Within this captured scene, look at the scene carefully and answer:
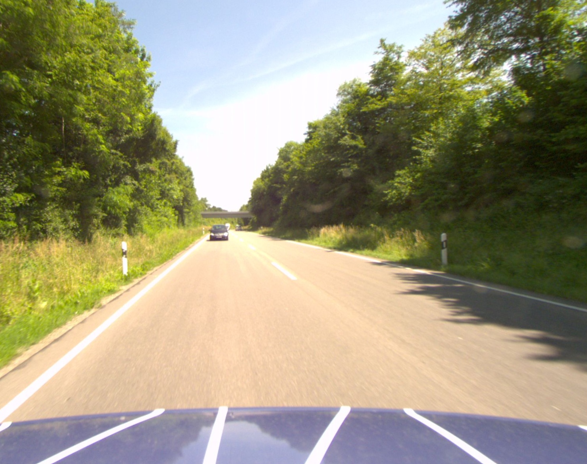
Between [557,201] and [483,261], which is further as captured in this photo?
[557,201]

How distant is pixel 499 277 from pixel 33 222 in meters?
14.3

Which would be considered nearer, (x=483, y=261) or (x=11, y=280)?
(x=11, y=280)

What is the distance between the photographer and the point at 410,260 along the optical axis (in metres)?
14.1

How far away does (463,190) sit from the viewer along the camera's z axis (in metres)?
22.0

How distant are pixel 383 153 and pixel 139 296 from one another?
2864cm

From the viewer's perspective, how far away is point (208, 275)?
11238mm

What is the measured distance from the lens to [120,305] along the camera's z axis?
706 cm

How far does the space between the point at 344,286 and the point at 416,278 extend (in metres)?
2.39

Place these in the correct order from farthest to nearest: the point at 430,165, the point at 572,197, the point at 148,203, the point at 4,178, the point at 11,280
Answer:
1. the point at 148,203
2. the point at 430,165
3. the point at 572,197
4. the point at 4,178
5. the point at 11,280

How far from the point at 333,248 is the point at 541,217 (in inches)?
376

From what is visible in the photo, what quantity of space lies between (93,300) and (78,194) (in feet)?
35.4

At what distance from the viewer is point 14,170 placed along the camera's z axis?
10.0m

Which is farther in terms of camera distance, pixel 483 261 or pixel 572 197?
pixel 572 197

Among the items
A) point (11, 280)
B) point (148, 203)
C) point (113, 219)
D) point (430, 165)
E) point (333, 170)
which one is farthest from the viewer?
point (148, 203)

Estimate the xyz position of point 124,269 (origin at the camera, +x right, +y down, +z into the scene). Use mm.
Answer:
(-6308, 1422, 12438)

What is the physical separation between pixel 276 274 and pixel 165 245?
13.2 m

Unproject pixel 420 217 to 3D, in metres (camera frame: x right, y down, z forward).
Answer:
(6.99, -0.88, 22.83)

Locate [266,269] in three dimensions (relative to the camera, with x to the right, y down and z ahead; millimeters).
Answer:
(-1078, 1297, 12552)

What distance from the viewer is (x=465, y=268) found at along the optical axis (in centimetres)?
1214

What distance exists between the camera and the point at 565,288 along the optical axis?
355 inches

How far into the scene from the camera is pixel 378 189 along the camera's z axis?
2820cm

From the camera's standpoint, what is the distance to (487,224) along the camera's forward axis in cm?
1710
